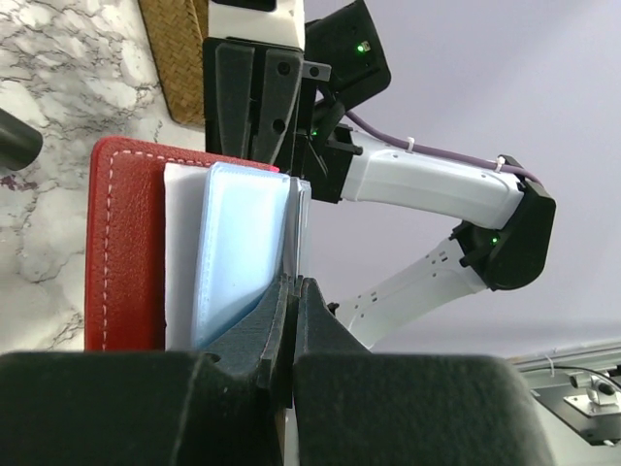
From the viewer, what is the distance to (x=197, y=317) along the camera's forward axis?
0.11 meters

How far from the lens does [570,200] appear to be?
751 millimetres

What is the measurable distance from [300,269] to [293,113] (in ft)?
0.43

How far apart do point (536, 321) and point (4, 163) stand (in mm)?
918

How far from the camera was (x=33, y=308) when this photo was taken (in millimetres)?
225

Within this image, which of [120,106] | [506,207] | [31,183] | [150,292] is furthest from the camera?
[506,207]

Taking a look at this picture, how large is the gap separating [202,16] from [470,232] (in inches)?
17.46

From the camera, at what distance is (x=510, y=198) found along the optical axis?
37.5 centimetres

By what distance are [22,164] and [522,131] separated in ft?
2.61

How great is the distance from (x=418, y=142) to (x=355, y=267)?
0.976 ft

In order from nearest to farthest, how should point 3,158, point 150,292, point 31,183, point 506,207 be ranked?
1. point 150,292
2. point 3,158
3. point 31,183
4. point 506,207

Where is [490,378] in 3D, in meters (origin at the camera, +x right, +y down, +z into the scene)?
(0.015, 0.012, 0.033)

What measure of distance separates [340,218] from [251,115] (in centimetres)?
60.9

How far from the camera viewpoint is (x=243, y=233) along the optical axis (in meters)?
0.12

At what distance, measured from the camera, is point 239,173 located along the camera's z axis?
0.11 metres

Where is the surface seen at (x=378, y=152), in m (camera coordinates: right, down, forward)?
(0.060, -0.078, 0.351)

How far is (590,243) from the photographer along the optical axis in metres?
0.76

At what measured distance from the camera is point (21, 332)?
0.707 ft

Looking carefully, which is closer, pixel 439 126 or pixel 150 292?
pixel 150 292

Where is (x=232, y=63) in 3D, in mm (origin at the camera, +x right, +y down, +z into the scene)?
(-47, -101, 219)

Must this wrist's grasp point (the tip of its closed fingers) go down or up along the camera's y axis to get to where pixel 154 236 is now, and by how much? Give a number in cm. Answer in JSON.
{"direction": "up", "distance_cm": 1.9}

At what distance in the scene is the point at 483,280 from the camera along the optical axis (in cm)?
42.9

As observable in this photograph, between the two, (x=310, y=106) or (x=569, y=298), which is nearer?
(x=310, y=106)

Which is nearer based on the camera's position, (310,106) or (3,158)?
(3,158)

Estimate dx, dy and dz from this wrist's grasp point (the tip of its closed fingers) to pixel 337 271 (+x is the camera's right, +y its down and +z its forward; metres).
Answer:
(0.059, 0.057, 0.708)

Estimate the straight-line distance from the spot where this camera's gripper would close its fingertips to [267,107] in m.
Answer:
0.12

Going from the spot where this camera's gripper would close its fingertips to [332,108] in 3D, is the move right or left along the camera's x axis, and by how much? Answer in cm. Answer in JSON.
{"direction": "right", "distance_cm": 2.3}
